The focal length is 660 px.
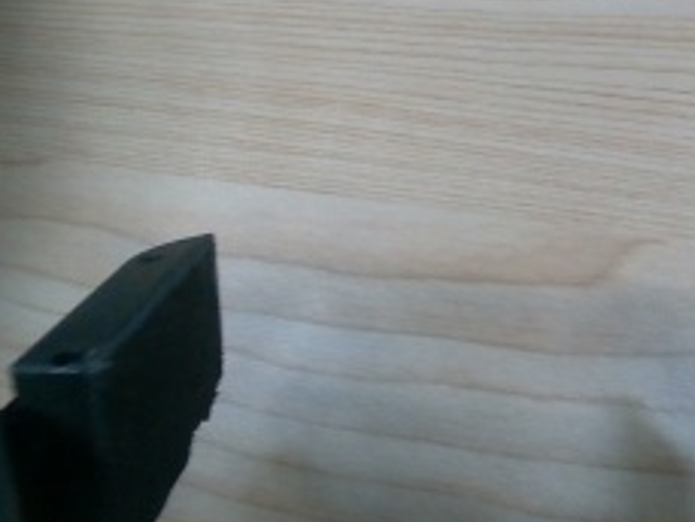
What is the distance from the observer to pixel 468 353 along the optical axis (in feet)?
0.394

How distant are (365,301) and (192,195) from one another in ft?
0.157

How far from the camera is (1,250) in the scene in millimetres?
146

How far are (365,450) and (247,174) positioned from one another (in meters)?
0.068

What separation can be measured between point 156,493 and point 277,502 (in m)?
0.036

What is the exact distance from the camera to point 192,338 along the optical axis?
8.9 centimetres

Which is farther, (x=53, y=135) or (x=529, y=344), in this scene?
(x=53, y=135)

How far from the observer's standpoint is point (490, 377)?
11.7 cm

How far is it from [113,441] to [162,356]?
13 millimetres

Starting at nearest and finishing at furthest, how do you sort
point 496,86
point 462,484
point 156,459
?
1. point 156,459
2. point 462,484
3. point 496,86

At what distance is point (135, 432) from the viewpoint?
0.241 feet

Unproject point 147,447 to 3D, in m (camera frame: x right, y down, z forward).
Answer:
(-0.022, 0.021, 0.076)

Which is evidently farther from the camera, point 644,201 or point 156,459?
point 644,201

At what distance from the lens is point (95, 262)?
141 millimetres

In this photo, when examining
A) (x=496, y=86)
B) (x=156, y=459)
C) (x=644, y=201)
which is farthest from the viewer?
(x=496, y=86)

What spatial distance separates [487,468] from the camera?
0.109 m

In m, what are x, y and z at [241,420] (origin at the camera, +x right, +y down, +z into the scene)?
(-0.018, 0.028, 0.118)

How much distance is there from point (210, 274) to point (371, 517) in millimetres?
47

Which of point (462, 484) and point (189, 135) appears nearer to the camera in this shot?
point (462, 484)

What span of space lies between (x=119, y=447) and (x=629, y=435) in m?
0.081

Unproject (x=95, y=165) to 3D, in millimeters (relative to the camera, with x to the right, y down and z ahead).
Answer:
(-58, -22, 156)

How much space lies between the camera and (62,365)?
6.7cm

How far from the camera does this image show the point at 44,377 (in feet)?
0.218
